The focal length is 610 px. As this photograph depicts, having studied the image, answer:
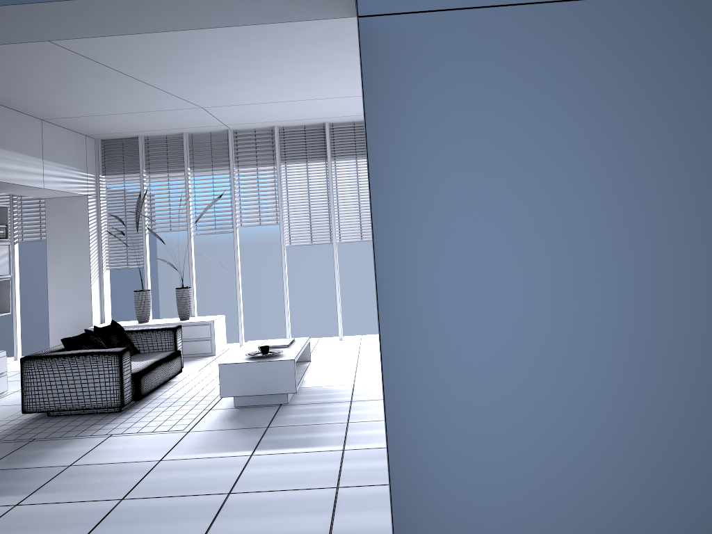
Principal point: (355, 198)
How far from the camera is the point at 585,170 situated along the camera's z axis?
2332mm

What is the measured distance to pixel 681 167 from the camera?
2.32 metres

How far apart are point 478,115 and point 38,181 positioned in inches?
253

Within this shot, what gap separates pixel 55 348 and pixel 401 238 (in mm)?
4586

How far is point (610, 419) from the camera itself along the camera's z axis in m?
2.27

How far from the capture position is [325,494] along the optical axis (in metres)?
3.31

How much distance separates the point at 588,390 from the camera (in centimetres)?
228

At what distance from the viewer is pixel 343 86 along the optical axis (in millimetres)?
6757

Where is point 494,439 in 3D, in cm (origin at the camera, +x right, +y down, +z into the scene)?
(51, 89, 228)

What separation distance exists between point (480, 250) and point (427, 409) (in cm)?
63

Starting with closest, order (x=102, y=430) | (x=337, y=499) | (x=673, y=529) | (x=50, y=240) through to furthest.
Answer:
1. (x=673, y=529)
2. (x=337, y=499)
3. (x=102, y=430)
4. (x=50, y=240)

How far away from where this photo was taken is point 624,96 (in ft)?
7.70

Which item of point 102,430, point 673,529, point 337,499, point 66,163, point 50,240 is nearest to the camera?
point 673,529

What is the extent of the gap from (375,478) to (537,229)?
1.96 metres

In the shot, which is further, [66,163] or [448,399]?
[66,163]

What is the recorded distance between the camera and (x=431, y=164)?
2354mm

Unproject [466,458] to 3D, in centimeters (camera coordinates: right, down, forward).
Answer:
(41, 96, 228)

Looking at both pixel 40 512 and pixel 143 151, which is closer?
pixel 40 512

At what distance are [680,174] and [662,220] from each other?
0.61 ft

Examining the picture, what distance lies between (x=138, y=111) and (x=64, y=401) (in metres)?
3.45

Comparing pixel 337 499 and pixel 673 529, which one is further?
pixel 337 499

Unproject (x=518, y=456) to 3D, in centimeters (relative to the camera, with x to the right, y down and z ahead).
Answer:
(60, 95, 227)

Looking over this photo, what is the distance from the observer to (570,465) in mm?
2261
